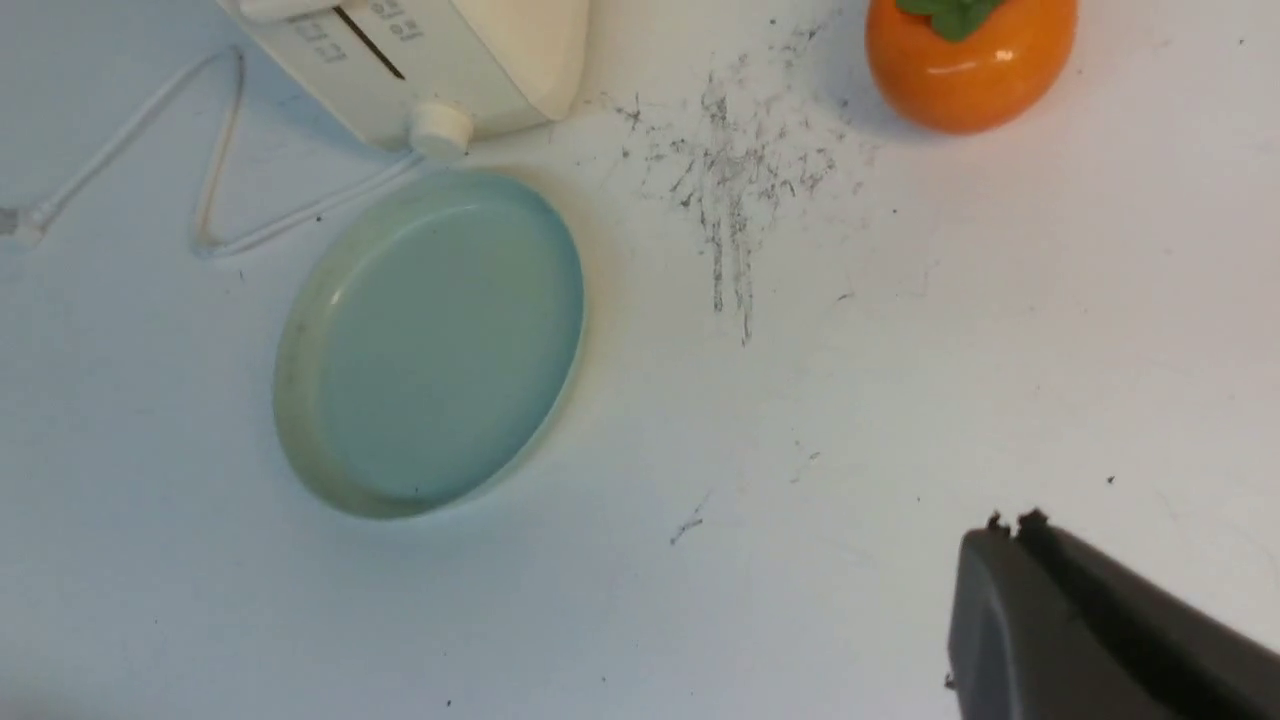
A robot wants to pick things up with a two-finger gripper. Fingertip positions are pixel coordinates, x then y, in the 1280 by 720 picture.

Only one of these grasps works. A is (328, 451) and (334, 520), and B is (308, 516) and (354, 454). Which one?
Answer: B

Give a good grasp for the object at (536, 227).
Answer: [[269, 473], [342, 424]]

